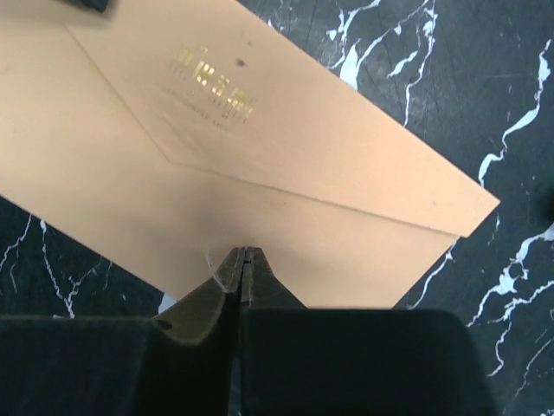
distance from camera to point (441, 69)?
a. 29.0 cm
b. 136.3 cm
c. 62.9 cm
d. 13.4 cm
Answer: d.
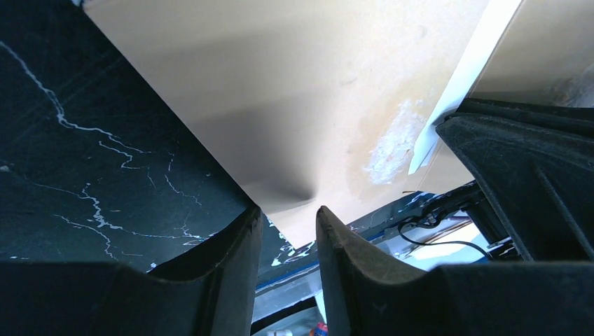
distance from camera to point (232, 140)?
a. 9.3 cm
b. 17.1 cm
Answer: a.
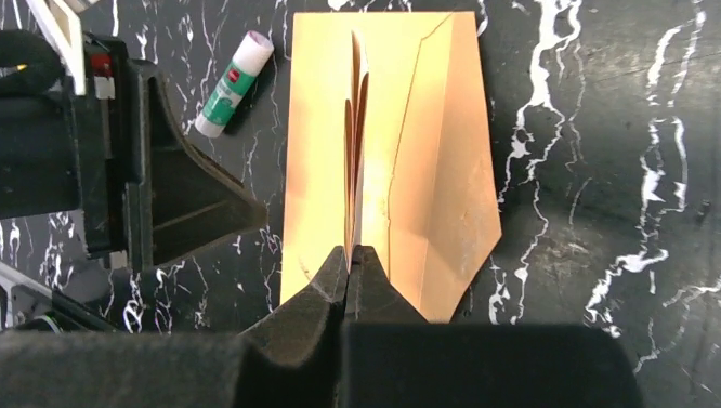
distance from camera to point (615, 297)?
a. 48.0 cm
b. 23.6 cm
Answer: b.
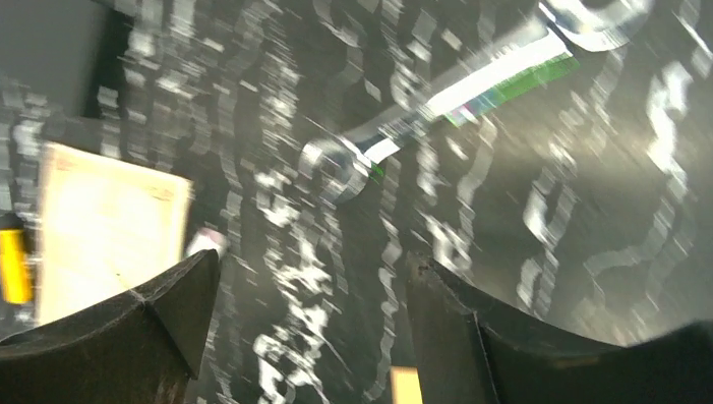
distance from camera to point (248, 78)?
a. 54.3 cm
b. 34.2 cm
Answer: b.
